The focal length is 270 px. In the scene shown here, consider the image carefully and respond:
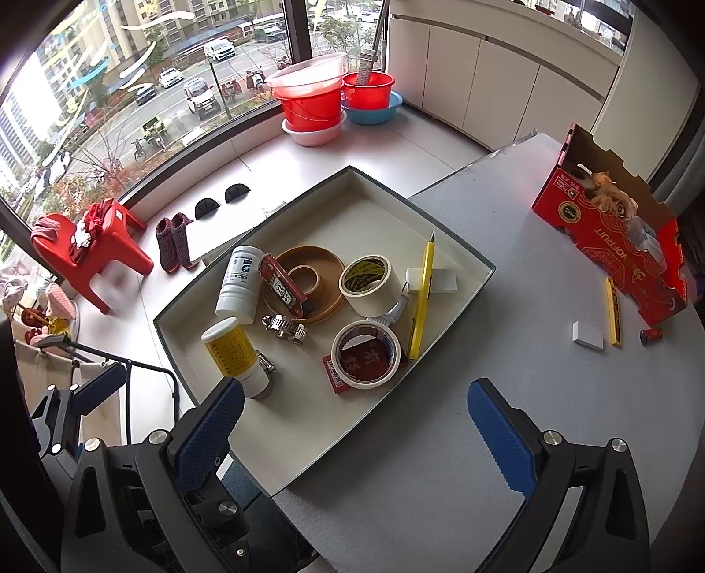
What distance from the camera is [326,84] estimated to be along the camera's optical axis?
89.5 cm

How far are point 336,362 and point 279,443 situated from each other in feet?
0.320

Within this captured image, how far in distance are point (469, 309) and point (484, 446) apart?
0.137 metres

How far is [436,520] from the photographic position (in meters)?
0.178

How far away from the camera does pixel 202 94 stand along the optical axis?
3.063ft

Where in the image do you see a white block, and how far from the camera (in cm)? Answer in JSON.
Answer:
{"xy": [587, 336], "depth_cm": 22.8}

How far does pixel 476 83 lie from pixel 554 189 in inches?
42.24

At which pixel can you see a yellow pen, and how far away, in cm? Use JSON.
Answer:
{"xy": [423, 295], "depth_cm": 23.5}

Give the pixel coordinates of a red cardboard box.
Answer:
[617, 238]

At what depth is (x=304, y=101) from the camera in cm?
95.4

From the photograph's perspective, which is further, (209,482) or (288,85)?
(288,85)

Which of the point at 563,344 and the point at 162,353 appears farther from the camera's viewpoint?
the point at 162,353

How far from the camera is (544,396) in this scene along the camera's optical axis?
21.7 cm

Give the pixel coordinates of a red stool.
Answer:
(95, 247)

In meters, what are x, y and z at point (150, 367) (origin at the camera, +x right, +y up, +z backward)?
(-0.651, -0.212, -0.665)

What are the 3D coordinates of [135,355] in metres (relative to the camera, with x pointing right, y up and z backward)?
(-0.873, -0.217, -0.799)

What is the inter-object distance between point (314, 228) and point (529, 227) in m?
0.280

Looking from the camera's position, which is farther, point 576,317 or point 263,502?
point 263,502

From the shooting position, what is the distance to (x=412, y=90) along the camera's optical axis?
117.4cm

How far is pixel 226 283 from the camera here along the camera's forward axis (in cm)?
23.1

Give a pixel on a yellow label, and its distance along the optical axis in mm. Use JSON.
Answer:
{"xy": [231, 351], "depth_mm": 189}

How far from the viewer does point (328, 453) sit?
0.210 metres

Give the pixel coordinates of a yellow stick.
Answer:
[613,315]
